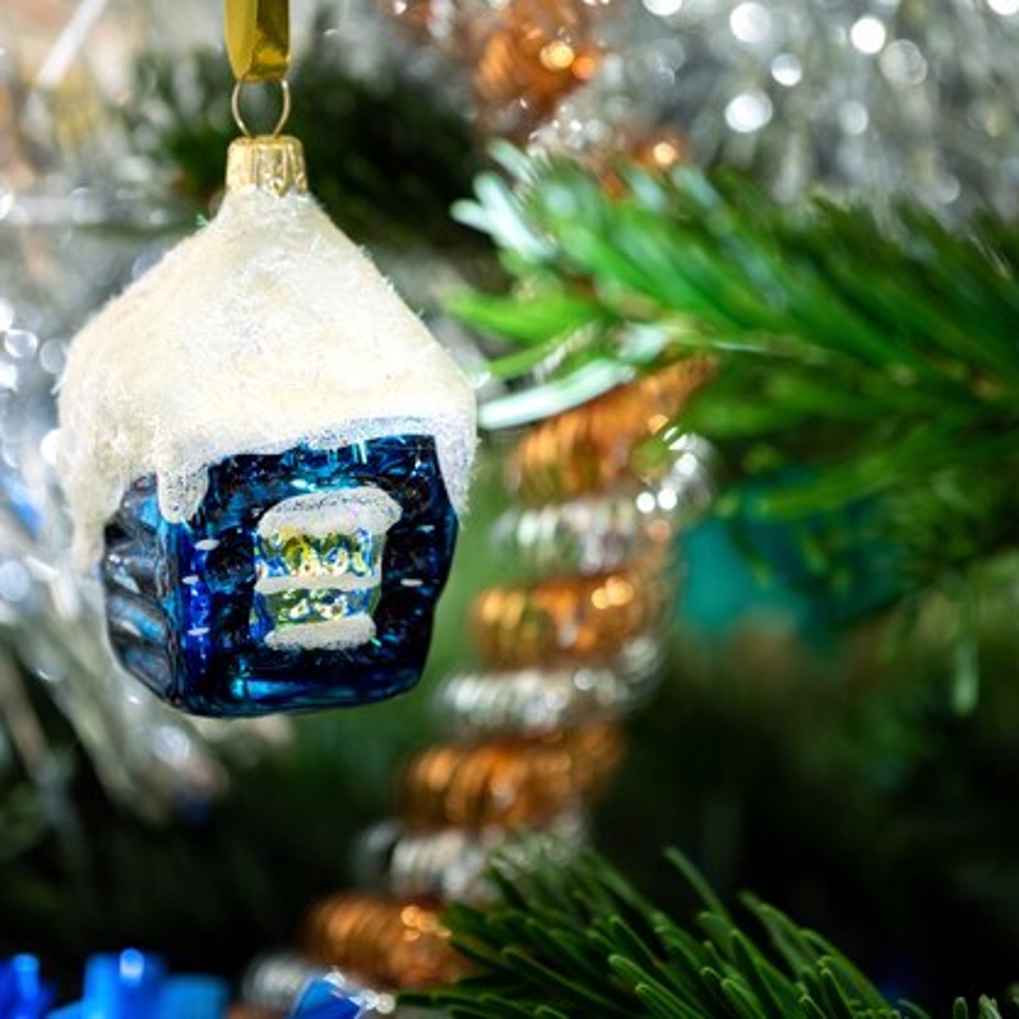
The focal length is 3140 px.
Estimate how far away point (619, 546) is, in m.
0.485
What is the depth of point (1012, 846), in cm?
56.2
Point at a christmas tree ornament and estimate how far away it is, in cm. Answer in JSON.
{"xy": [533, 675], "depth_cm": 49.3}
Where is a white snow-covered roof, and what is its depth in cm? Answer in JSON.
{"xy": [250, 362], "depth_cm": 37.7}
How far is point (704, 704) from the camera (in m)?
0.640
